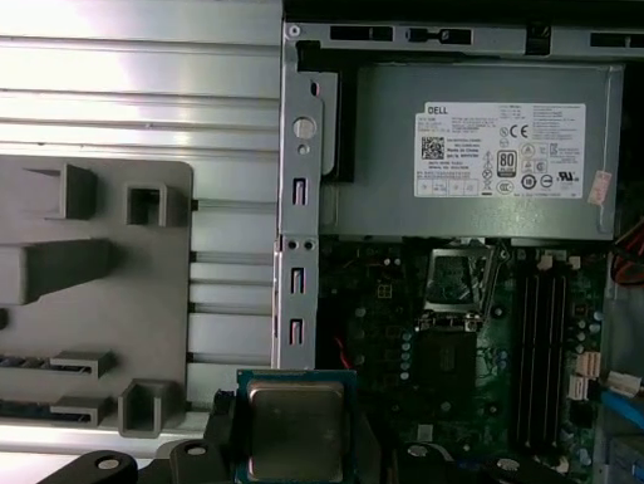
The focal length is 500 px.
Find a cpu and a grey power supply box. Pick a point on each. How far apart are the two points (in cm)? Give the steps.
Cpu: pixel (294, 429), depth ≈ 15.4 cm
Grey power supply box: pixel (480, 148), depth ≈ 22.4 cm
Difference in the image plane ≈ 13.4 cm
Depth difference = 22.4 − 15.4 = 7.0 cm
Total distance = √(difference in the image plane² + depth difference²) = √(13.4² + 7.0²) = 15.1 cm
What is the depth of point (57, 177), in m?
0.38
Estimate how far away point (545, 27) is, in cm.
21.1
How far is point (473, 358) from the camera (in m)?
0.37
